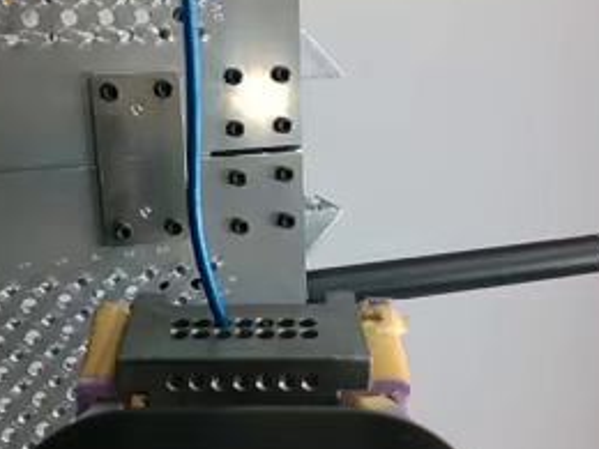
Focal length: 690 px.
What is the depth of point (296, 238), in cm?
44.3
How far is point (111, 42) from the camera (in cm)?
38.8
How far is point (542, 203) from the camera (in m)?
0.515
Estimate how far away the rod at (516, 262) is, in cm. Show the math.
True size ≈ 3.0 cm
Edge pixels: (514, 244), (519, 282)
Size in the image = √((519 − 514)² + (282 − 244)²) = 38 px
Depth = focal length × true size ÷ size in the image = 690 × 3.0 ÷ 38 = 54.5 cm
